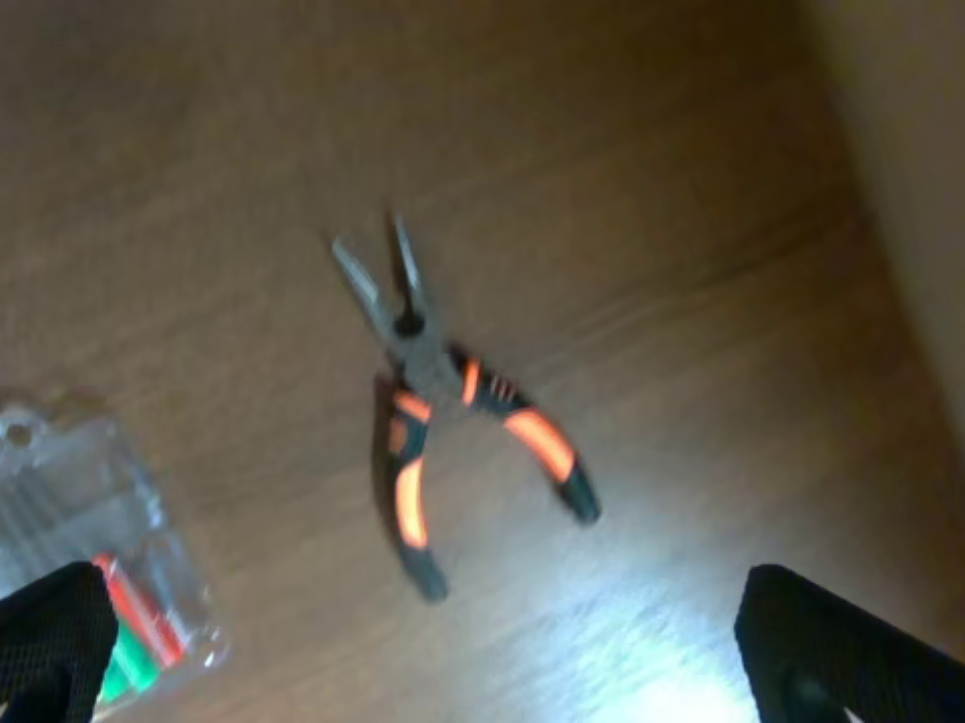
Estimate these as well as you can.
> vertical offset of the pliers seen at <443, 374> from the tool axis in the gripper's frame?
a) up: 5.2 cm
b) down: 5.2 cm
b)
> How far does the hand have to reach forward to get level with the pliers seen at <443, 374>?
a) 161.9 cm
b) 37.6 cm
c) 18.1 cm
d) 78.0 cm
c)
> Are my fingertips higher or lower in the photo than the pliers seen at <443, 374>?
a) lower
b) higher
a)
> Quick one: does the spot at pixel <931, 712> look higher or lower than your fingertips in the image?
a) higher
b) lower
b)
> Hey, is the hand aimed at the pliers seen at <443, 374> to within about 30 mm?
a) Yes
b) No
b)
